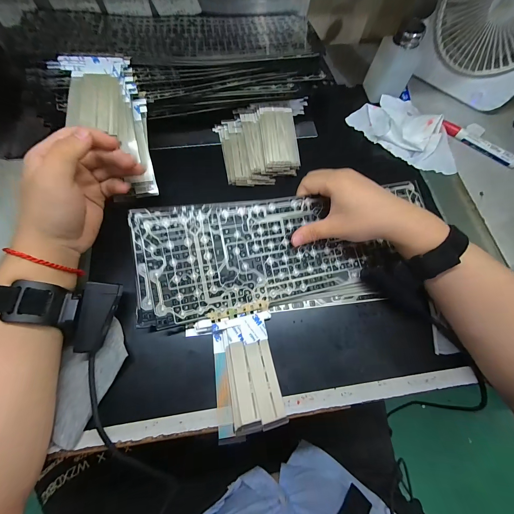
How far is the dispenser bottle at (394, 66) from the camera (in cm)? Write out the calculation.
Endpoints: (416, 18), (375, 103)
Real span ~ 15.4 cm
Apparent span = sqrt((416 - 375)**2 + (103 - 18)**2) = 94 px
Focal length ~ 250 px
Depth = focal length * real span / apparent span = 250 * 15.4 / 94 = 41.0 cm
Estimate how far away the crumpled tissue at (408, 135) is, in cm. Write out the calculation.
Endpoints: (350, 114), (456, 173)
Real span ~ 19.6 cm
Apparent span = sqrt((456 - 350)**2 + (173 - 114)**2) = 121 px
Depth = focal length * real span / apparent span = 250 * 19.6 / 121 = 40.5 cm
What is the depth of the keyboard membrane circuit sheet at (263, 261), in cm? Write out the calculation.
Endpoints: (135, 271), (385, 252)
Real span ~ 30.3 cm
Apparent span = sqrt((385 - 135)**2 + (271 - 252)**2) = 251 px
Depth = focal length * real span / apparent span = 250 * 30.3 / 251 = 30.2 cm
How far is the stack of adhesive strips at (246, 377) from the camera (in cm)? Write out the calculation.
Endpoints: (222, 320), (243, 441)
Real span ~ 13.0 cm
Apparent span = sqrt((243 - 222)**2 + (441 - 320)**2) = 123 px
Depth = focal length * real span / apparent span = 250 * 13.0 / 123 = 26.4 cm
